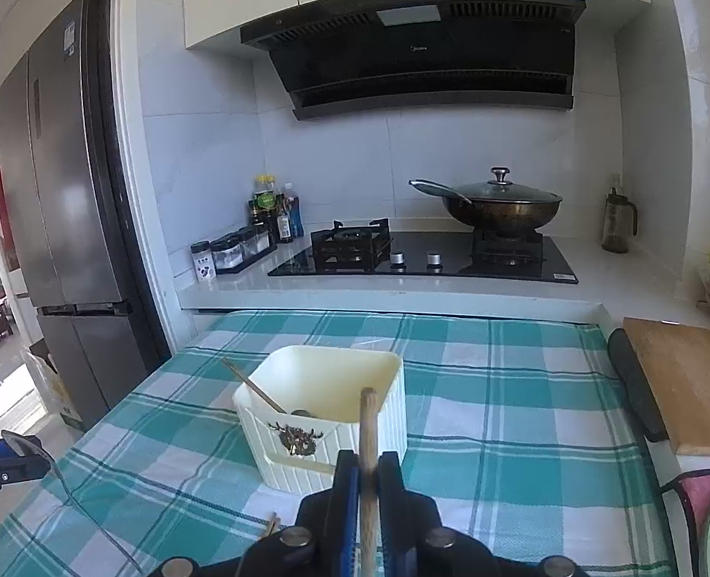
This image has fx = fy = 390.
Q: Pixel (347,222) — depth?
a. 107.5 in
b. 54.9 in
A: b.
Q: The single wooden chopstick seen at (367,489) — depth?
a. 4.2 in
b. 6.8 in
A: a.
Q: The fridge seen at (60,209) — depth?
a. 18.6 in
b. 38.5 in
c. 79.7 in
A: b.
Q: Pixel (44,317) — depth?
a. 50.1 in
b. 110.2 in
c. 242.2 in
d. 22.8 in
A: a.
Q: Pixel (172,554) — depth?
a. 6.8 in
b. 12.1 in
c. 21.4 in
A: b.
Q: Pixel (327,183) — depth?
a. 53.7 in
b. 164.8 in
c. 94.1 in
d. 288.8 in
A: a.
